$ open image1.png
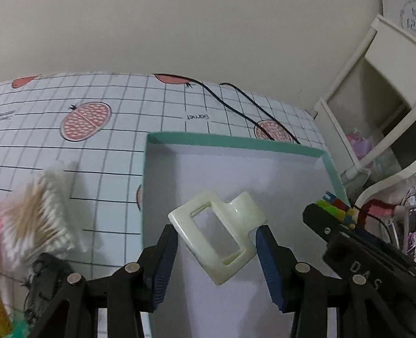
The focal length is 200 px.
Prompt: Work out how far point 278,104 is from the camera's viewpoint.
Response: Roughly 0.316 m

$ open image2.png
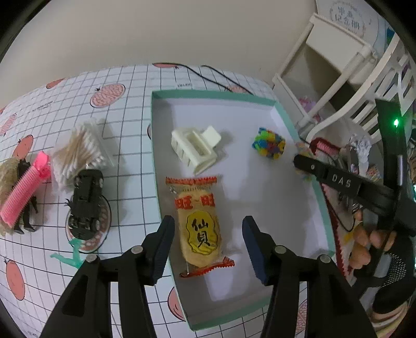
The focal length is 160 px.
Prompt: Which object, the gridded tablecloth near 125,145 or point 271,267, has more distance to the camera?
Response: The gridded tablecloth near 125,145

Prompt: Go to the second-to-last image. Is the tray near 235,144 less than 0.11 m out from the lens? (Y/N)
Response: N

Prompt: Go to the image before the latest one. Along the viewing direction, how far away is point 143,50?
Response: Roughly 0.329 m

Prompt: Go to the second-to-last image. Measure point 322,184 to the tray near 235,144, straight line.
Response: Roughly 0.126 m

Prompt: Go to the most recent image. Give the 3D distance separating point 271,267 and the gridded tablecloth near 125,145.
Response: Roughly 0.201 m

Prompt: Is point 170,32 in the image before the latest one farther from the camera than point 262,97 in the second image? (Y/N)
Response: Y

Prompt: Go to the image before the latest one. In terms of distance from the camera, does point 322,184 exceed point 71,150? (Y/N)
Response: Y

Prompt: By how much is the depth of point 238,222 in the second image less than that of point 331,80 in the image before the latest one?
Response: 0.202 m

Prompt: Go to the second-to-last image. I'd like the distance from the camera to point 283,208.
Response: Roughly 0.189 m

